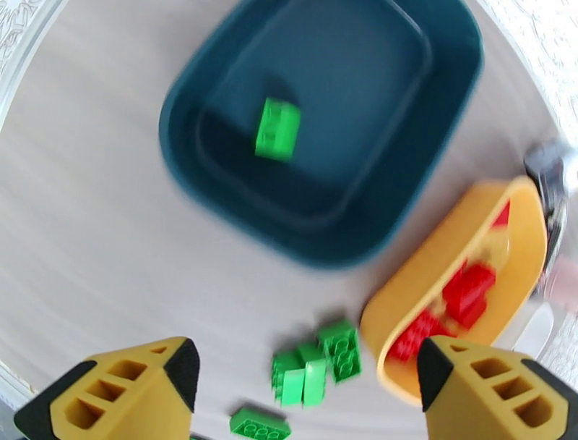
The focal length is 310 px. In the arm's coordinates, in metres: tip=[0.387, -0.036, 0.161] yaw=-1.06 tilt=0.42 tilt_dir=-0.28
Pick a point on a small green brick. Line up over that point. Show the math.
Small green brick: pixel (277, 132)
Spot straight below the gripper: (240, 239)
Error right in the picture ≈ 0.023 m
Error up in the picture ≈ 0.079 m
Picture right, in the arm's axes = (cos(yaw), sin(yaw)) = (cos(-1.06), sin(-1.06)) = (0.489, -0.872)
Picture up, in the arm's axes = (-sin(yaw), cos(yaw)) = (0.872, 0.489)
Move = error right * picture right + error up * picture up = 0.023 * (0.489, -0.872) + 0.079 * (0.872, 0.489) = (0.080, 0.019) m
Goal = tip + move = (0.387, -0.036) + (0.080, 0.019) = (0.467, -0.017) m
Distance to move = sqrt(0.080^2 + 0.019^2) = 0.082 m
Lined up before the move (within 0.02 m)? 0.082 >= 0.02, so no
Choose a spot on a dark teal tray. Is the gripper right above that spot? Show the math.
Dark teal tray: pixel (380, 74)
Spot straight below the gripper: (240, 239)
Error right in the picture ≈ 0.117 m
Error up in the picture ≈ 0.136 m
Picture right, in the arm's axes = (cos(yaw), sin(yaw)) = (cos(-1.06), sin(-1.06)) = (0.489, -0.872)
Picture up, in the arm's axes = (-sin(yaw), cos(yaw)) = (0.872, 0.489)
Move = error right * picture right + error up * picture up = 0.117 * (0.489, -0.872) + 0.136 * (0.872, 0.489) = (0.176, -0.036) m
Goal = tip + move = (0.387, -0.036) + (0.176, -0.036) = (0.563, -0.072) m
Distance to move = sqrt(0.176^2 + (-0.036)^2) = 0.180 m
Lined up (within 0.02 m)? 0.180 >= 0.02, so no
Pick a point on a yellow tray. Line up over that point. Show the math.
Yellow tray: pixel (514, 248)
Spot straight below the gripper: (240, 239)
Error right in the picture ≈ 0.331 m
Error up in the picture ≈ -0.038 m
Picture right, in the arm's axes = (cos(yaw), sin(yaw)) = (cos(-1.06), sin(-1.06)) = (0.489, -0.872)
Picture up, in the arm's axes = (-sin(yaw), cos(yaw)) = (0.872, 0.489)
Move = error right * picture right + error up * picture up = 0.331 * (0.489, -0.872) + (-0.038) * (0.872, 0.489) = (0.129, -0.307) m
Goal = tip + move = (0.387, -0.036) + (0.129, -0.307) = (0.516, -0.343) m
Distance to move = sqrt(0.129^2 + (-0.307)^2) = 0.333 m
Lined up before the move (within 0.02 m)? 0.333 >= 0.02, so no
